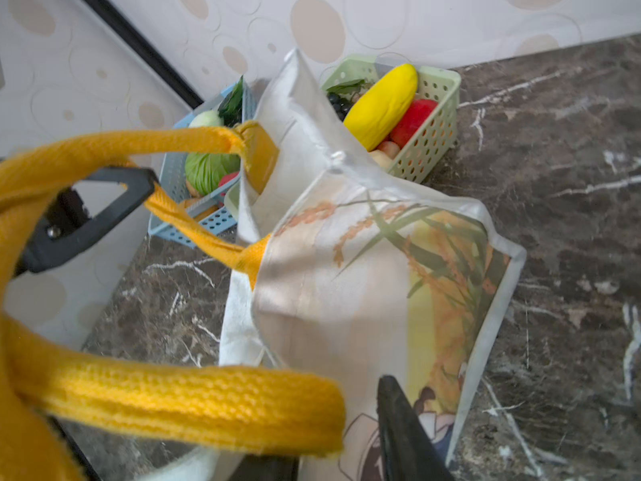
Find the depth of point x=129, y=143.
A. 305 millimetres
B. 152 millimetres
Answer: B
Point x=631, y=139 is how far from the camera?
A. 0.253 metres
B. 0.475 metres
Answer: A
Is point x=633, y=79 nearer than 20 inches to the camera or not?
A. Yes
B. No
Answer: A
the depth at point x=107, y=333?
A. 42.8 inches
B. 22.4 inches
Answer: B
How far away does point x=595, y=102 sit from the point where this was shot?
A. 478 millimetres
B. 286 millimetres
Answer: B
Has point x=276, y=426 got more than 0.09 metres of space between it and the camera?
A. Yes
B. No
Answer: B
